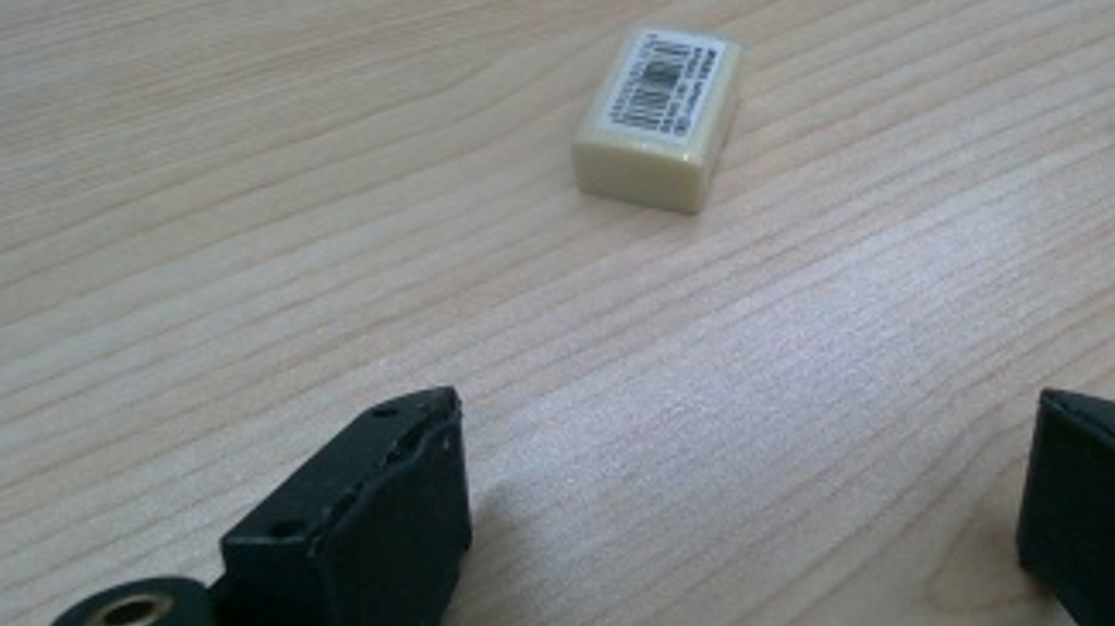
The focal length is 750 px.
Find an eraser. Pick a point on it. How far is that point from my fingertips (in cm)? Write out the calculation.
Where the fingertips would meet: at (733, 439), depth ≈ 11.4 cm
Eraser: at (661, 94), depth ≈ 12.8 cm
Ahead = object depth − fingertip depth = 12.8 − 11.4 = 1.4 cm
Right of the fingertips ≈ -1.1 cm
Down from the fingertips ≈ -5.9 cm
Distance = √(ahead² + right² + down²) = √(1.4² + (-1.1)² + (-5.9)²) = 6.2 cm
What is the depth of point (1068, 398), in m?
0.09
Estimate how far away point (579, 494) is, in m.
0.11
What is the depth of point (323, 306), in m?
0.12
